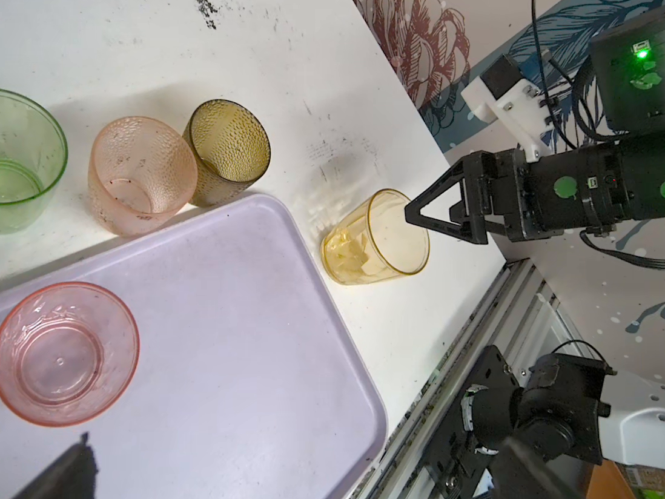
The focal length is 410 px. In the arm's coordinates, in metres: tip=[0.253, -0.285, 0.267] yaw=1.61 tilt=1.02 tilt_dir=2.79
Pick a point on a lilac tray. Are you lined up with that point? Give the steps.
Lilac tray: pixel (250, 376)
Going straight down, the gripper lands at: (99, 446)
Offset right in the image ~ 0.115 m
Offset up in the image ~ 0.051 m
Image right, in the arm's axes = (cos(yaw), sin(yaw)) = (cos(1.61), sin(1.61)) = (-0.039, 0.999)
Image up, in the arm's axes = (-sin(yaw), cos(yaw)) = (-0.999, -0.039)
Move = offset right * image right + offset up * image up = 0.115 * (-0.039, 0.999) + 0.051 * (-0.999, -0.039) = (-0.055, 0.113) m
Target = tip + move = (0.253, -0.285) + (-0.055, 0.113) = (0.198, -0.172) m
Length of the move = sqrt((-0.055)**2 + 0.113**2) = 0.126 m
Lined up (within 0.02 m)? 0.126 >= 0.02, so no
